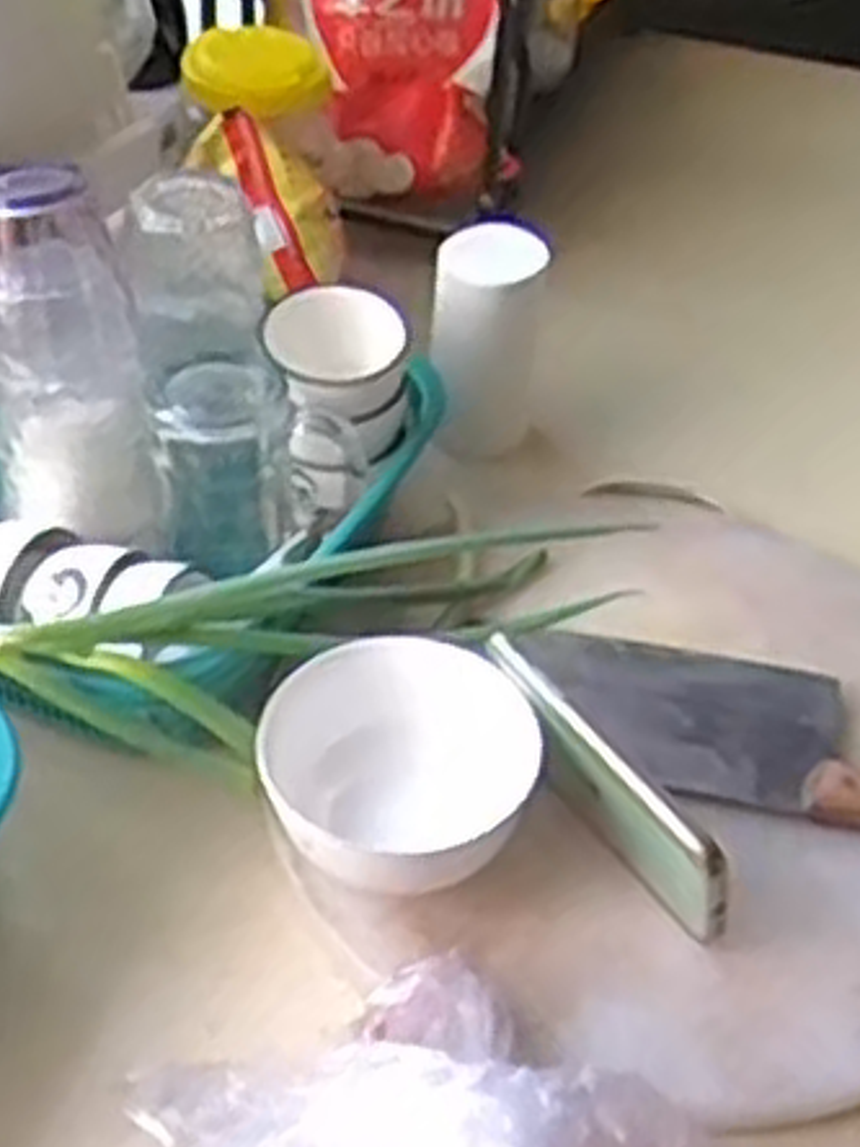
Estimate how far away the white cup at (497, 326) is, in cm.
96.2
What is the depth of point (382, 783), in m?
0.67
